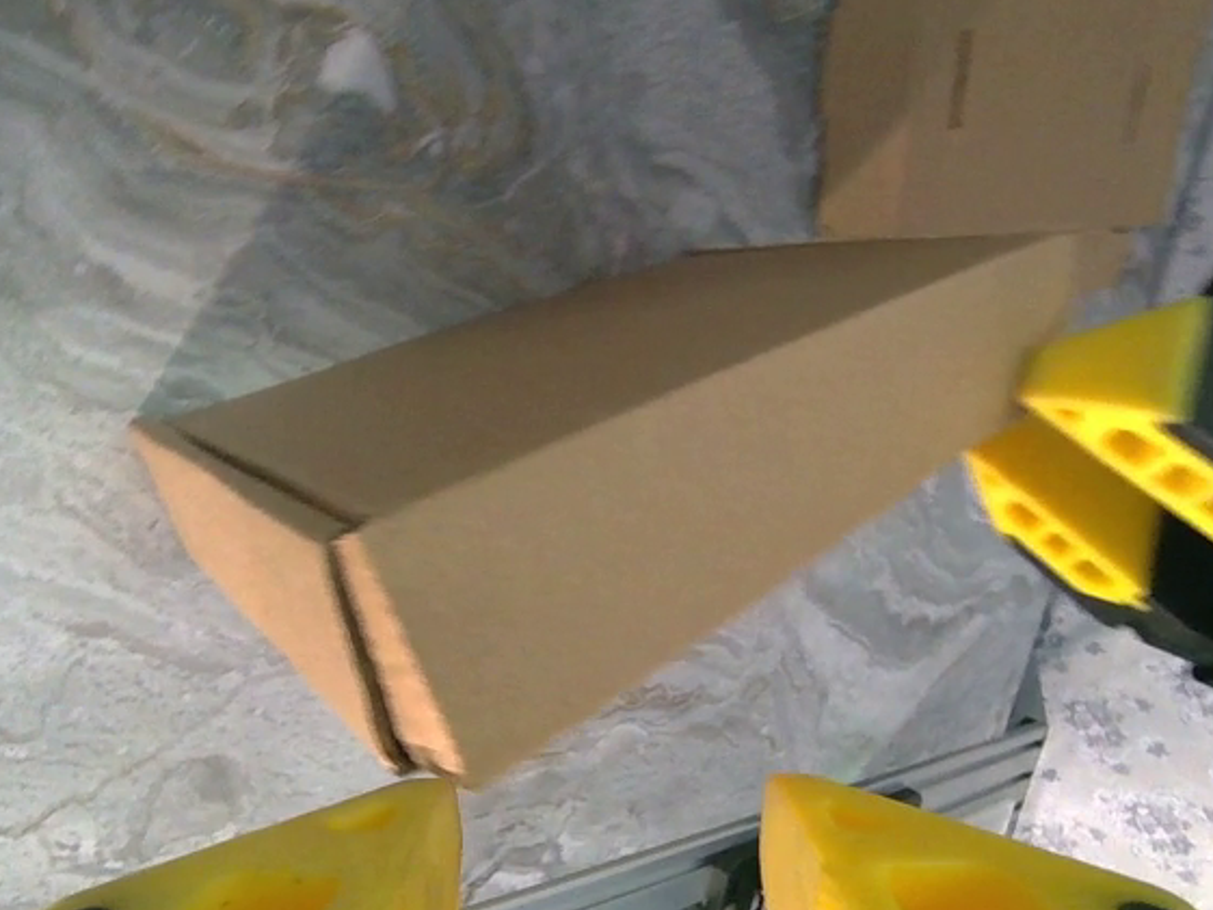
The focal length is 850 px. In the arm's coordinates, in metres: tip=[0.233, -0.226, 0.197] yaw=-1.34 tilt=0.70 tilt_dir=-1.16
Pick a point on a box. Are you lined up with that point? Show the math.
Box: pixel (481, 522)
Going straight down, the gripper lands at: (471, 712)
Gap right in the image ≈ 0.008 m
Gap up in the image ≈ 0.023 m
Image right, in the arm's axes = (cos(yaw), sin(yaw)) = (cos(-1.34), sin(-1.34)) = (0.229, -0.973)
Image up, in the arm's axes = (-sin(yaw), cos(yaw)) = (0.973, 0.229)
Move = gap right × image right + gap up × image up = 0.008 × (0.229, -0.973) + 0.023 × (0.973, 0.229) = (0.024, -0.003) m
Target = tip + move = (0.233, -0.226) + (0.024, -0.003) = (0.257, -0.229) m
Distance to move = √(0.024² + (-0.003)²) = 0.024 m
Lined up (within 0.02 m)? 0.024 ≥ 0.02, so no
